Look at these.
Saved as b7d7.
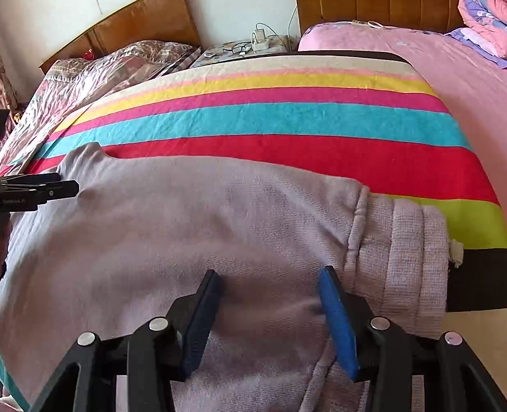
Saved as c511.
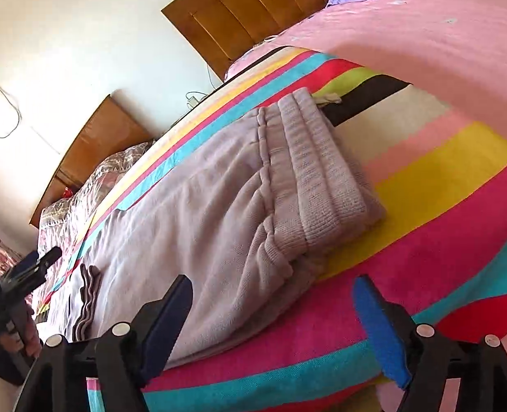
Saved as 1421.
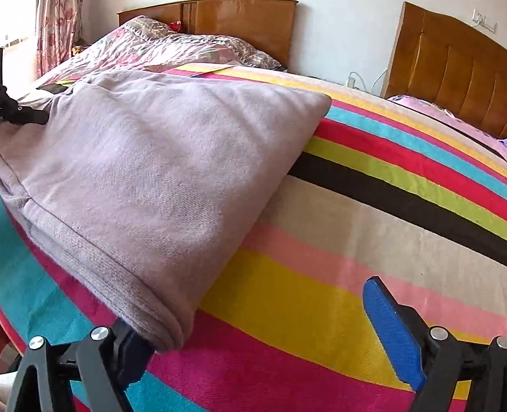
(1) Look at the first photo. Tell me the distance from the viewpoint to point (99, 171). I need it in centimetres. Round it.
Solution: About 26 centimeters.
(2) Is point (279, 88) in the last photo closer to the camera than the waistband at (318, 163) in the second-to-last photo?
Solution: No.
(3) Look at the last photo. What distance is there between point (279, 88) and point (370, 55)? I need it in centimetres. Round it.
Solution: About 143 centimeters.
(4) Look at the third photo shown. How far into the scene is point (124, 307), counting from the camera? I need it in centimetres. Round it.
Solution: About 8 centimeters.
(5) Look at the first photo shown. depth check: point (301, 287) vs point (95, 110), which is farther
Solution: Point (95, 110).
